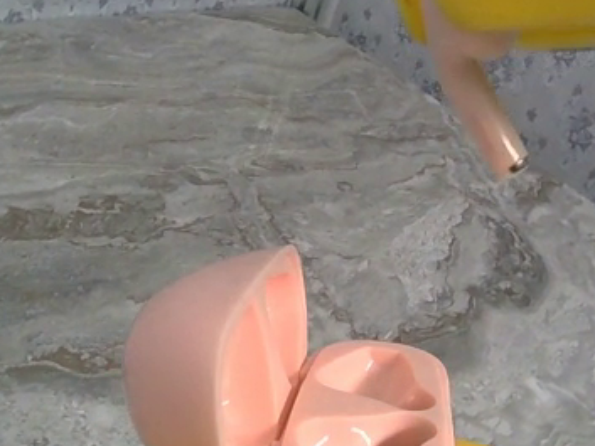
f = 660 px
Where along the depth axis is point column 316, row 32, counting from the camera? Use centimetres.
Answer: around 70.4 cm
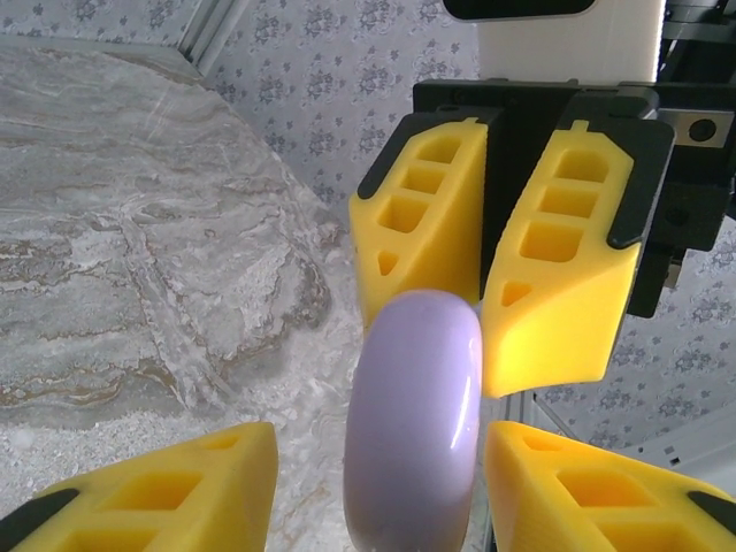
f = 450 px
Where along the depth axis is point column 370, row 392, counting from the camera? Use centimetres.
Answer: around 7.3 cm
